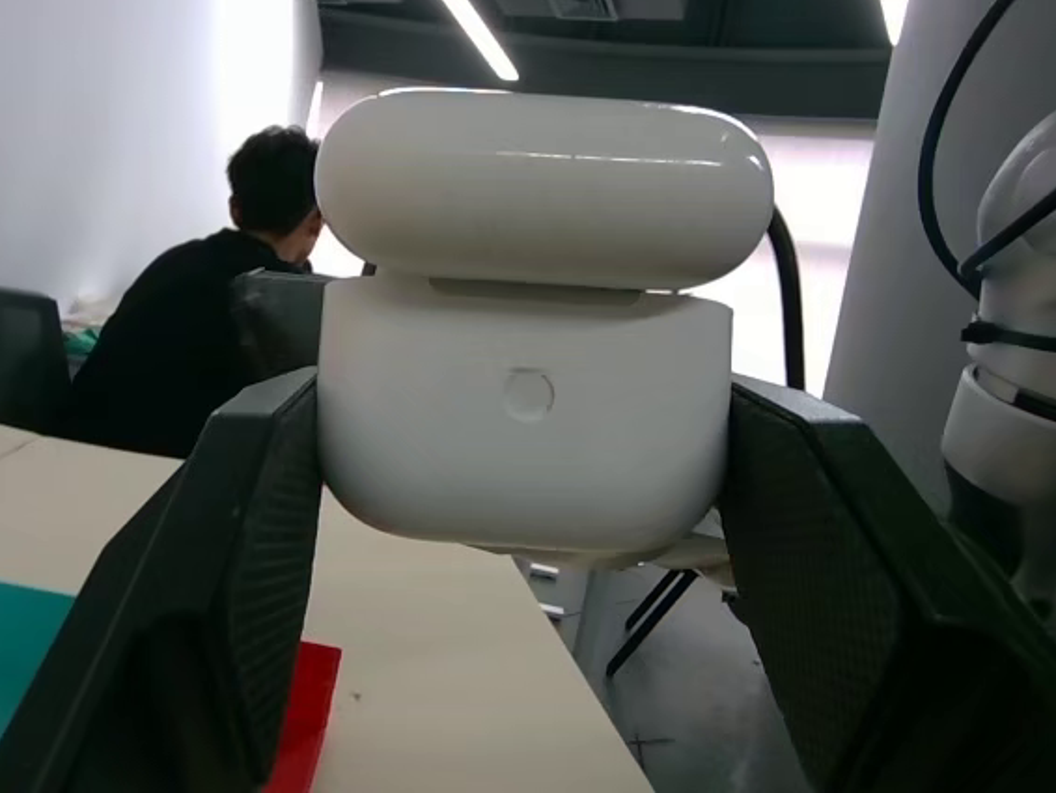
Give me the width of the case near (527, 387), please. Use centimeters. 5.0 centimeters
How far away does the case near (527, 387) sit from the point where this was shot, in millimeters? 88 millimeters
